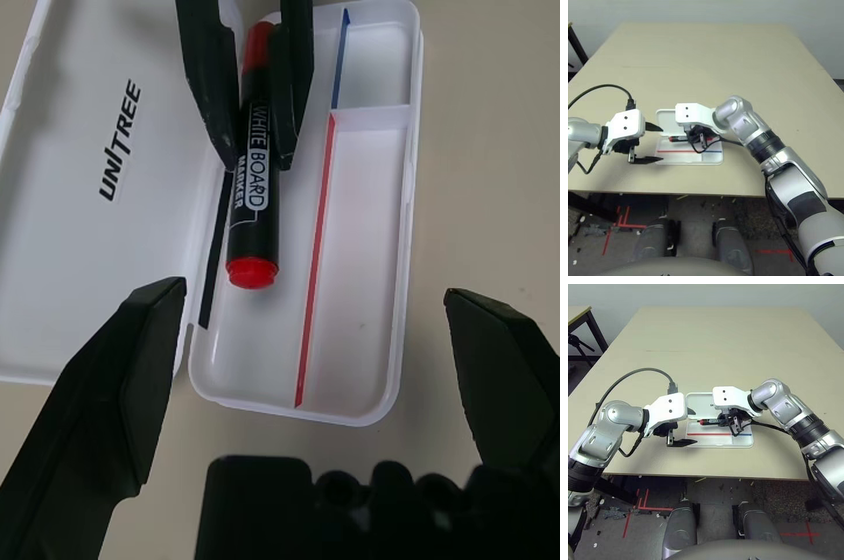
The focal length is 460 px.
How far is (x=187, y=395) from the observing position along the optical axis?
0.668 feet

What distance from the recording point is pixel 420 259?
0.19 m

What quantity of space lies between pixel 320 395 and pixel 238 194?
8.7 cm

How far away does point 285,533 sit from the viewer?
56mm

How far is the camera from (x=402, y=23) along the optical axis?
224 mm

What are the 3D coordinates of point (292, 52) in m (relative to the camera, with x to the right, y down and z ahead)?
(0.004, -0.078, 0.155)

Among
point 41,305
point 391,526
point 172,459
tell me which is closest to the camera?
point 391,526

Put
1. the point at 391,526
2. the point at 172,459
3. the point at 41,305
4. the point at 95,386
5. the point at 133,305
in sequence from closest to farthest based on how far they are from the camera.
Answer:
the point at 391,526 < the point at 95,386 < the point at 133,305 < the point at 41,305 < the point at 172,459

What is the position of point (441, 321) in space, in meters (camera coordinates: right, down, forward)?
(0.066, 0.017, 0.183)

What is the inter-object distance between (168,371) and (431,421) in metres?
0.11

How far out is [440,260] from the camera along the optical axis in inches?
7.47

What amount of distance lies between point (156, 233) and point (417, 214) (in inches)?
4.47

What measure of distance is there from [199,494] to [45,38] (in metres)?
0.19

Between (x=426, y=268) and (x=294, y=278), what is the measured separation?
0.06m

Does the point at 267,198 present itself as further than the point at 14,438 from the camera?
No

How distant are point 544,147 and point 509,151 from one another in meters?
0.01

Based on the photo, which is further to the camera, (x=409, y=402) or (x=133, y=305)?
(x=409, y=402)

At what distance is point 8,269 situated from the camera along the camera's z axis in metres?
0.15

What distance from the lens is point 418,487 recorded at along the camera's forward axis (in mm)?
61

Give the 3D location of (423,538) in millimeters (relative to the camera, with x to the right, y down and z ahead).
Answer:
(17, 31, 54)

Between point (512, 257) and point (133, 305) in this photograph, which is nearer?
point (133, 305)

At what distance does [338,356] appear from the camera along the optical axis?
189 millimetres

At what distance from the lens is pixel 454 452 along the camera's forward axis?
6.64 inches
